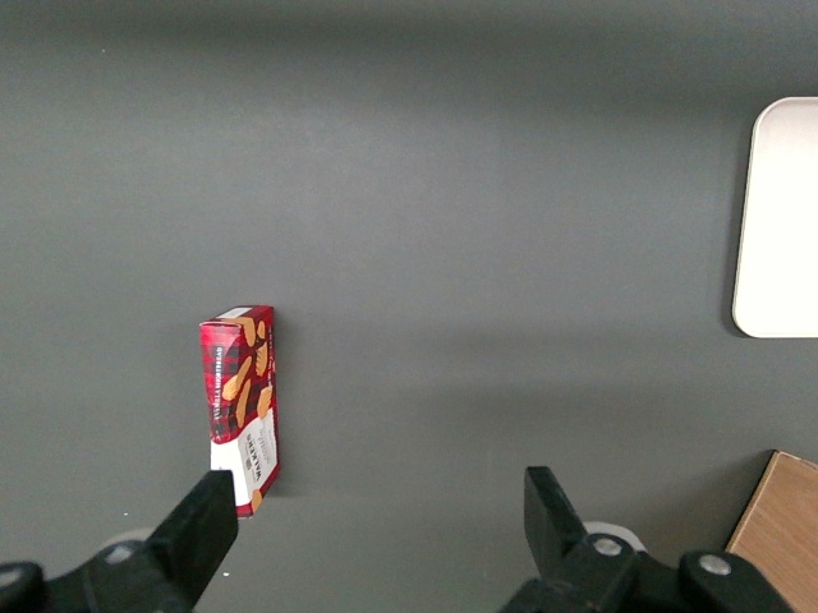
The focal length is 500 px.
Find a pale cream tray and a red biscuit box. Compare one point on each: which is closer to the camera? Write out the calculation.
Pale cream tray: at (780, 217), depth ≈ 53.6 cm
Red biscuit box: at (243, 406), depth ≈ 47.7 cm
Compare the depths: 47.7 < 53.6
Closer: red biscuit box
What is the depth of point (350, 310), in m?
0.55
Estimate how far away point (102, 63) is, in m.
0.50
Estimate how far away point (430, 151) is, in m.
0.52
